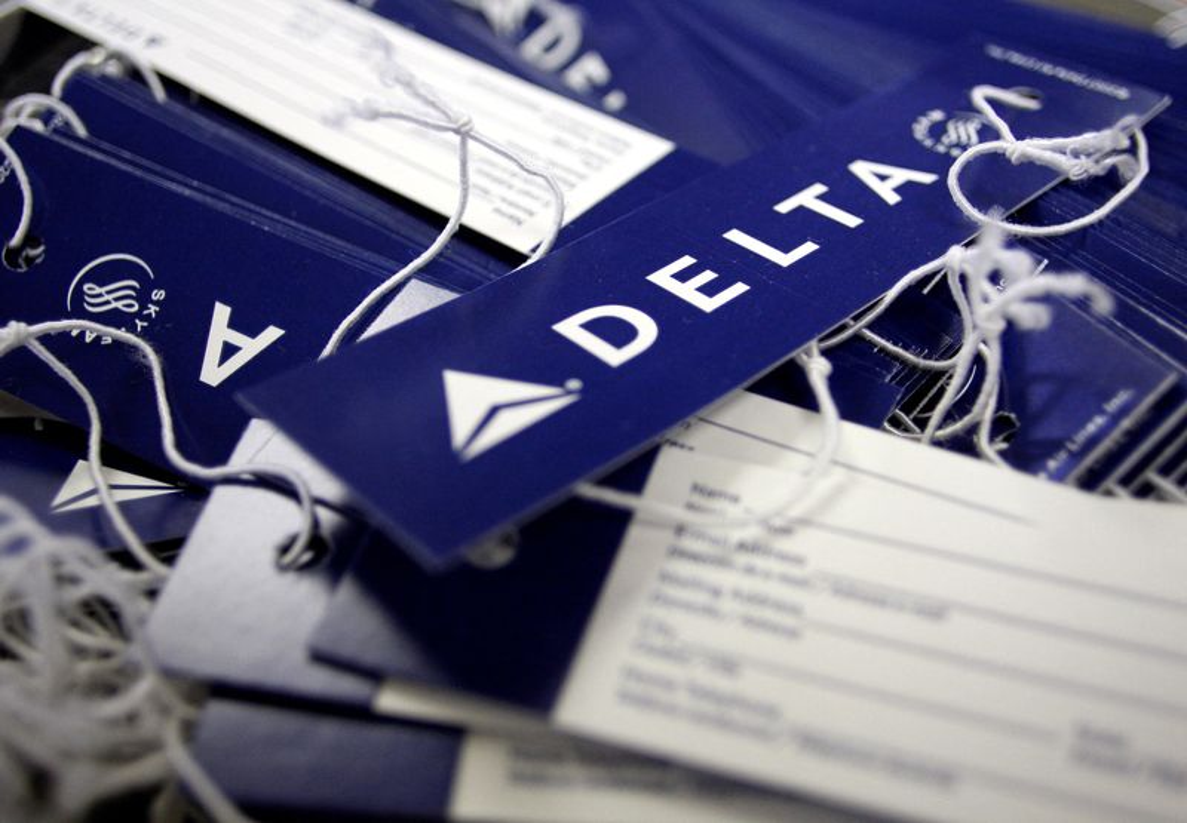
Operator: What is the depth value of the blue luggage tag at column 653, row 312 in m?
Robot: 0.211 m
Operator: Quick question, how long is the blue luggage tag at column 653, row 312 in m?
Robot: 0.125 m
